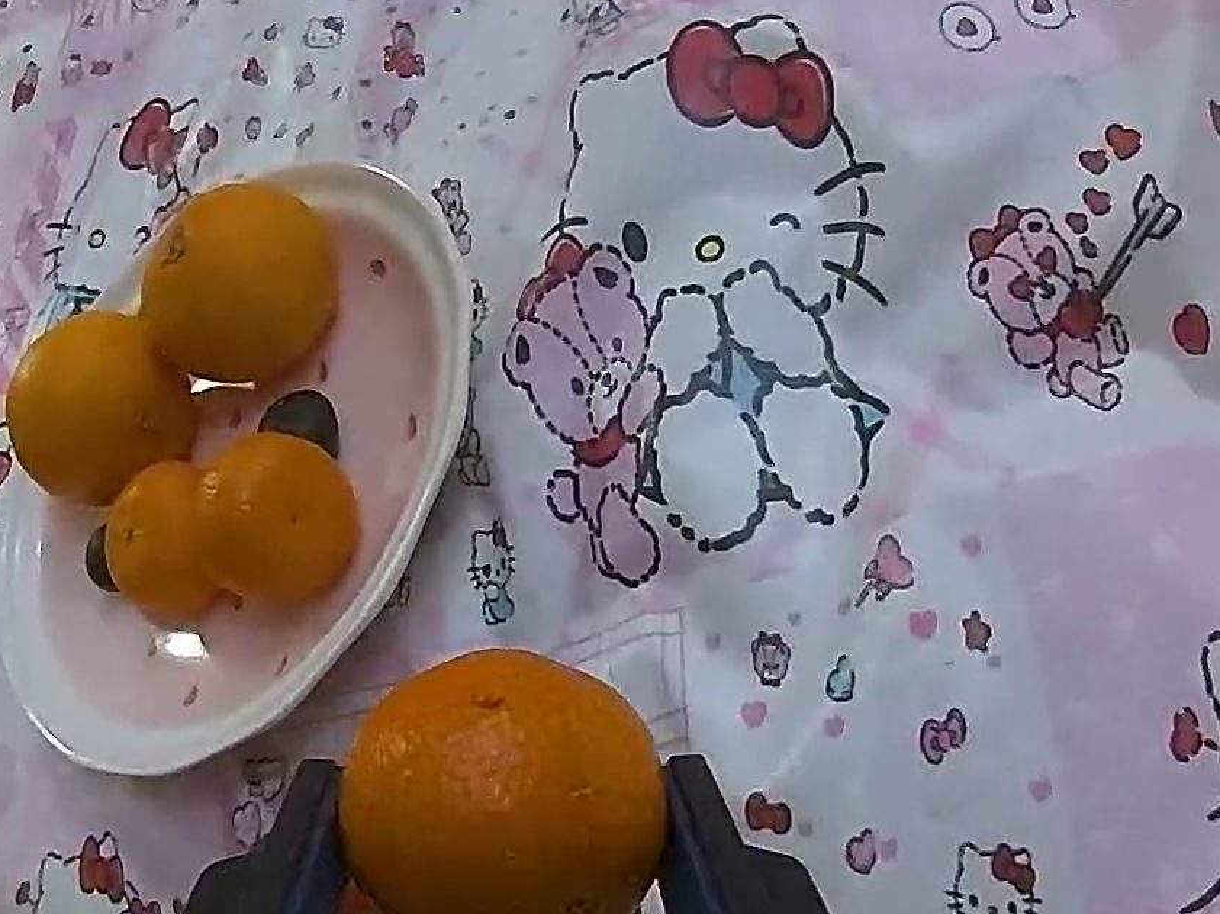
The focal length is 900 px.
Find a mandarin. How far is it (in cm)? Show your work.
Location: (155, 517)
Endpoints: (144, 469), (169, 623)
Span in pixels = √((169 − 144)² + (623 − 469)²) = 156 px
True span ≈ 4.5 cm
Depth = focal length × true span ÷ span in pixels = 900 × 4.5 ÷ 156 = 26.0 cm
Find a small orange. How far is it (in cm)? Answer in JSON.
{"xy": [99, 405], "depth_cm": 24.7}
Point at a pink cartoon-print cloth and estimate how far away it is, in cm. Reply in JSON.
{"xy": [1049, 118], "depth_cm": 15.5}
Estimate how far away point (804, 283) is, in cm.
18.3
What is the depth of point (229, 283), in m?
0.235
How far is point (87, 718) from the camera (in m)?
0.244
